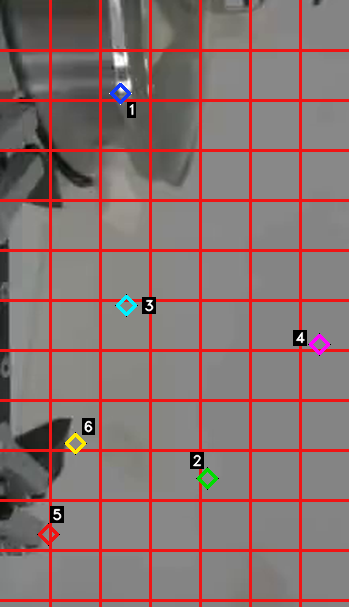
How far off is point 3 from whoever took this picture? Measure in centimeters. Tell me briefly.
67.2 cm or so.
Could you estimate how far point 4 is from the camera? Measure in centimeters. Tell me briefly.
The depth is 62.8 cm.
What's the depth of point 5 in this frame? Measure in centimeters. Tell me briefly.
Estimated at 64.2 cm.
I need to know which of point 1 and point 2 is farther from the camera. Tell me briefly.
I'd go with point 2.
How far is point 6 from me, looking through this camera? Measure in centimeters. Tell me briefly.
Maybe 65.4 cm.
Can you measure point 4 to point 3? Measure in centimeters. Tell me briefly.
The distance is about 24.5 cm.
